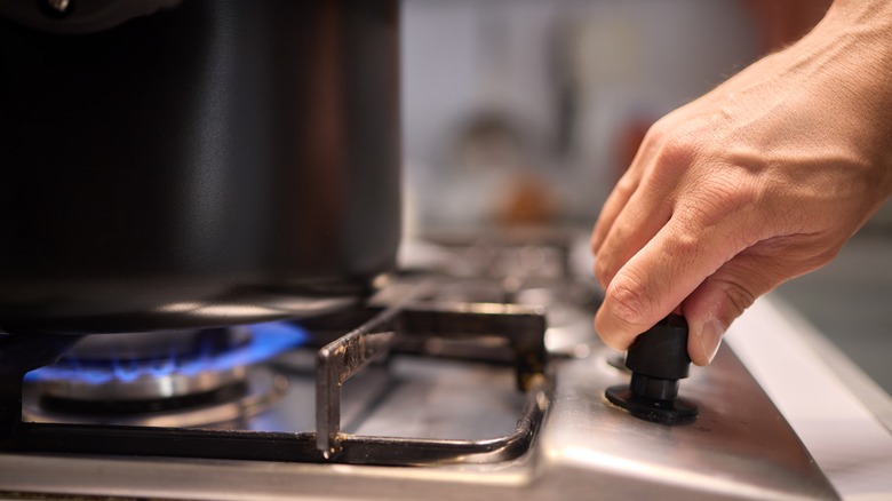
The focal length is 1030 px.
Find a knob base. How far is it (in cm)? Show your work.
Position in the image: (652, 406)
Opposite edges: (604, 395), (695, 416)
Apparent span = √((695 − 604)² + (416 − 395)²) = 93 px
Actual span ≈ 3.8 cm
Depth = focal length × actual span / apparent span = 1030 × 3.8 / 93 = 42.1 cm
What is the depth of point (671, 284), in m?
0.399
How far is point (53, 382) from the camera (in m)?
0.475
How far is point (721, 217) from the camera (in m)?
0.390
